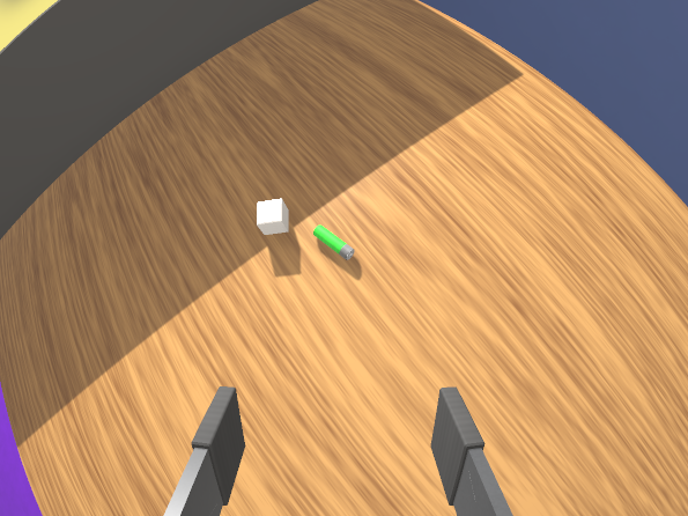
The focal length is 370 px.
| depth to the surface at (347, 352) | 36.9cm |
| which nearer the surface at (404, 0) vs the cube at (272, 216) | The cube at (272, 216) |
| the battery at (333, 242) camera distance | 40.1cm |
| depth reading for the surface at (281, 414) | 35.3cm |
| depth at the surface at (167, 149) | 51.9cm |
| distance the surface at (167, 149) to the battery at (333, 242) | 32.9cm |
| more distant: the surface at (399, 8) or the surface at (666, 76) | The surface at (399, 8) |
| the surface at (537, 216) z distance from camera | 39.2cm |
